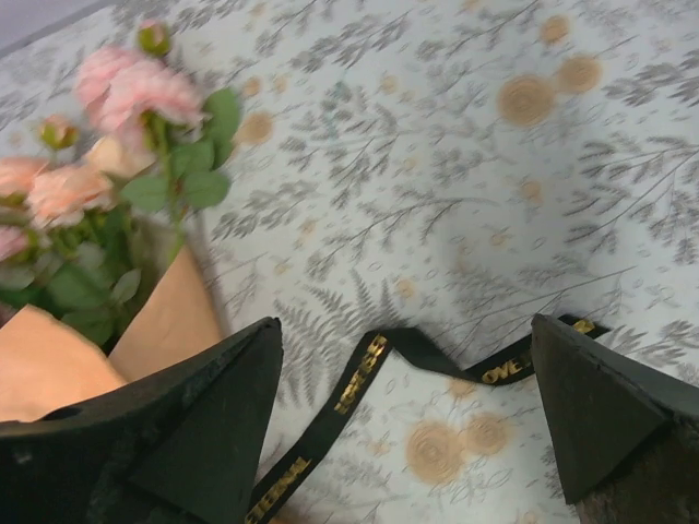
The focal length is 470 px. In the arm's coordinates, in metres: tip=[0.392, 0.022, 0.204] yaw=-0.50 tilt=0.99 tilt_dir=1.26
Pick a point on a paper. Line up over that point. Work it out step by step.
Paper: pixel (38, 370)
Going straight down, the gripper lands at: (486, 316)
Offset right in the image ≈ -0.260 m
Offset up in the image ≈ -0.031 m
Image right, in the arm's axes = (cos(yaw), sin(yaw)) = (cos(-0.50), sin(-0.50)) = (0.878, -0.479)
Image up, in the arm's axes = (-sin(yaw), cos(yaw)) = (0.479, 0.878)
Move = offset right · image right + offset up · image up = -0.260 · (0.878, -0.479) + (-0.031) · (0.479, 0.878) = (-0.243, 0.097) m
Goal = tip + move = (0.392, 0.022) + (-0.243, 0.097) = (0.149, 0.119) m
Length of the move = √((-0.243)² + 0.097²) = 0.262 m
Already lined up (within 0.02 m)? 0.262 ≥ 0.02, so no
